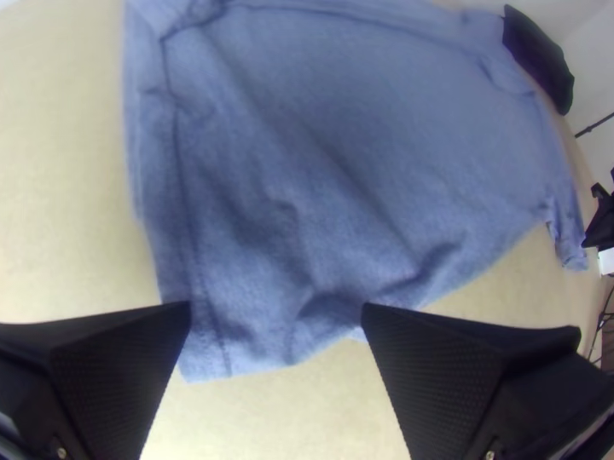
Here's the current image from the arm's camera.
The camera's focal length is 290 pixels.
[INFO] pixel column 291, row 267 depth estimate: 14.6 cm.
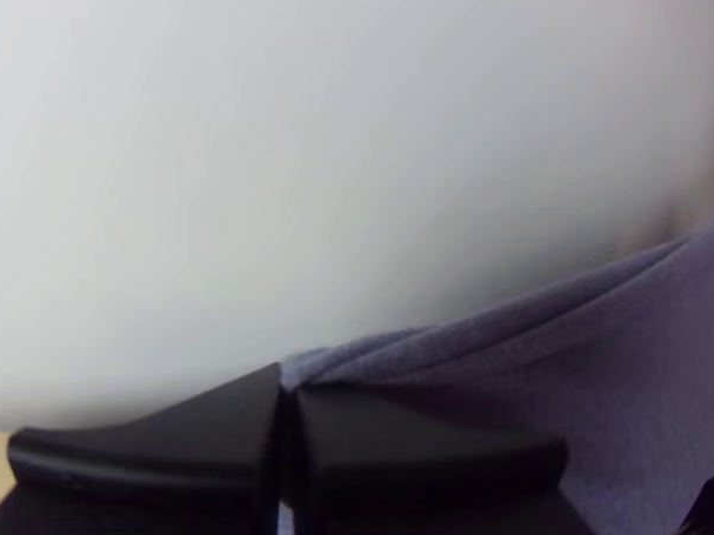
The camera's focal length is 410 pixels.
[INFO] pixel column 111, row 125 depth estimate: 28.1 cm.
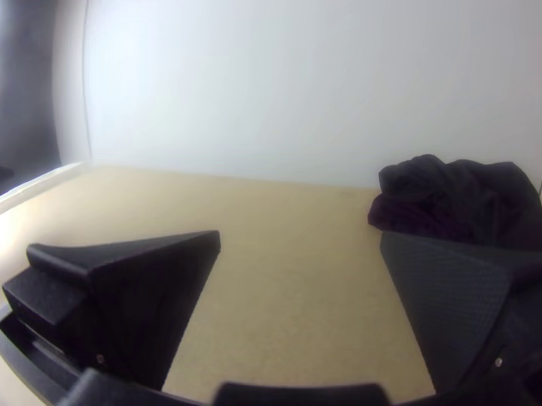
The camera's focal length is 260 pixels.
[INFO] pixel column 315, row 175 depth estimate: 69.1 cm.
